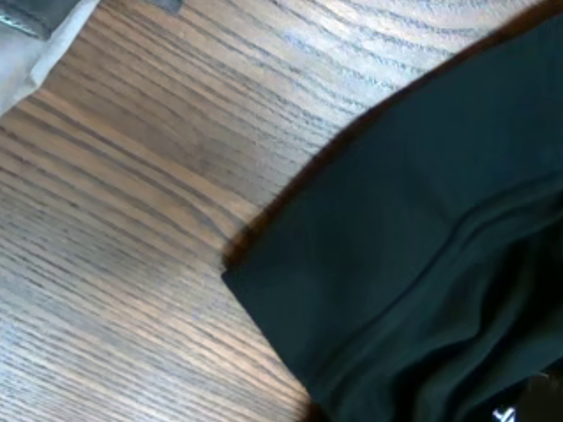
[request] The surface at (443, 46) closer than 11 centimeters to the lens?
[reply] no
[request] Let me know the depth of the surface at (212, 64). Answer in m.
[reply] Around 0.203 meters.
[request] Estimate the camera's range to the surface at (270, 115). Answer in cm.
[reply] Somewhere near 21.1 centimeters.
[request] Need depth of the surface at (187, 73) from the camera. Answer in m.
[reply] About 0.202 meters from the camera.
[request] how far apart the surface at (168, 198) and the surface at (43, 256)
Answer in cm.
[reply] The distance is about 5.3 centimeters.
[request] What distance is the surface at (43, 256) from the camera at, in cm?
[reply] Roughly 21.4 centimeters from the viewpoint.
